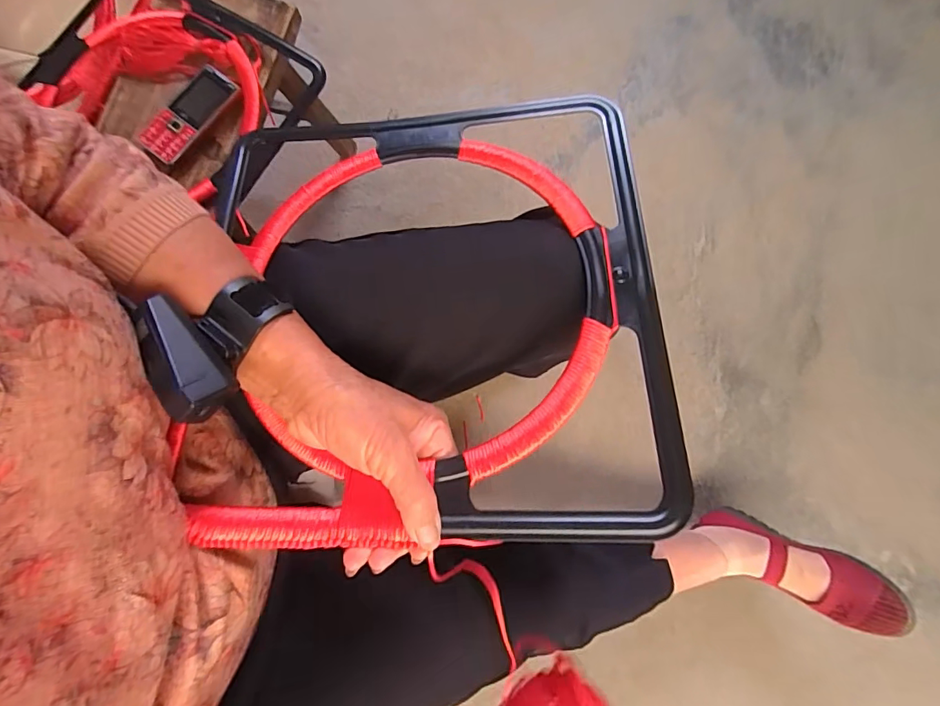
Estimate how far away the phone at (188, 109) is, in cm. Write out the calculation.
Opposite edges: (226, 75), (149, 155)
Physical size parallel to the image plane ≈ 13.5 cm
Apparent size = √((226 - 149)² + (155 - 75)²) = 111 px
Focal length ≈ 470 px
Depth = focal length · physical size / apparent size = 470 · 13.5 / 111 = 57.2 cm
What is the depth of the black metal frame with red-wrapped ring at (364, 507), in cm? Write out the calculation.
Opposite edges: (191, 507), (694, 507)
Physical size parallel to the image plane ≈ 35.4 cm
Apparent size = 694 - 191 = 503 px
Depth = focal length · physical size / apparent size = 470 · 35.4 / 503 = 33.1 cm
